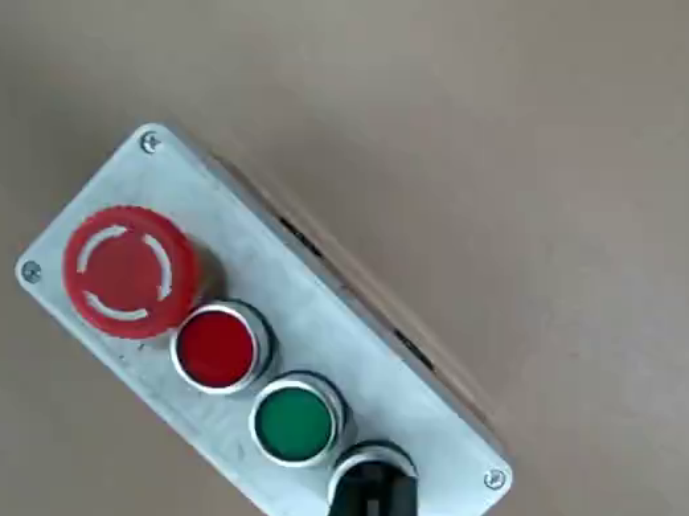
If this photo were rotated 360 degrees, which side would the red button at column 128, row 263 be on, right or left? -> left
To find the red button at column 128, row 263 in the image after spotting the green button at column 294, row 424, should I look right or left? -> left
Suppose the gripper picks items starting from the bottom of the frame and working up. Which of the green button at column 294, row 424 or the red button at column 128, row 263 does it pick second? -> the red button
